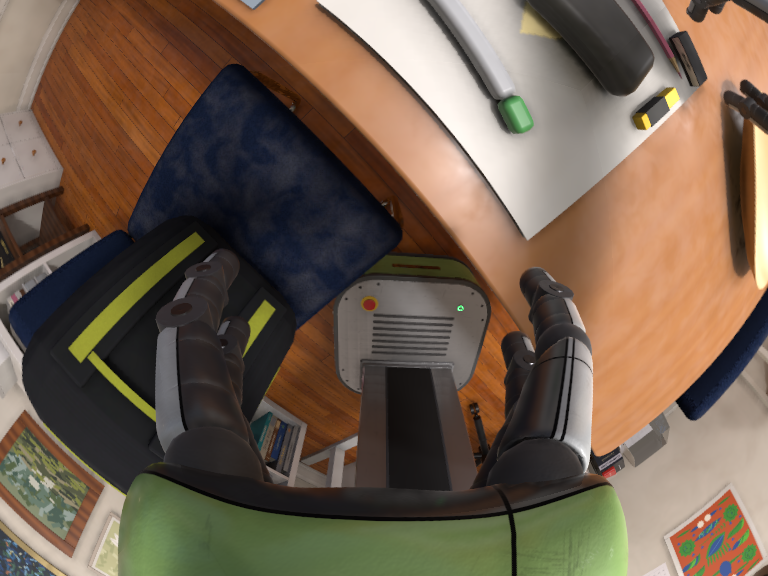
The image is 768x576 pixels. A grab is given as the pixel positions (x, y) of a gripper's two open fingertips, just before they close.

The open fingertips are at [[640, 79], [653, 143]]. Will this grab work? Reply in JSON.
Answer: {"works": true}

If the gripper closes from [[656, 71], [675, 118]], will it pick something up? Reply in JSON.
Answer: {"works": true}

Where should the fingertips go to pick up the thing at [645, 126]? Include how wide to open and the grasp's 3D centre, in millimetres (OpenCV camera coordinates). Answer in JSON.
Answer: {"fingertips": [[645, 88], [661, 126]], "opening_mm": 36, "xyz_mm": [215, -144, 128]}

